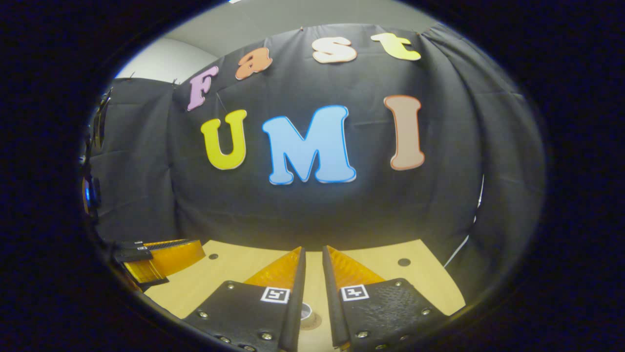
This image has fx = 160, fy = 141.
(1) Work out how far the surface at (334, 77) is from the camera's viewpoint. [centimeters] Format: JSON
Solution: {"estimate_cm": 44.2}
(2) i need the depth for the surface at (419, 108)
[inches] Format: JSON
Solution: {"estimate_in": 15.5}
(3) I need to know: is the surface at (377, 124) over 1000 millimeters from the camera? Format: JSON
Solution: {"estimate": false}
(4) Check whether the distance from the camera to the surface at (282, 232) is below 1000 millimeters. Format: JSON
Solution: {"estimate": true}
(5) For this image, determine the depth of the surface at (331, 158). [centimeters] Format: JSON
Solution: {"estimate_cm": 51.0}
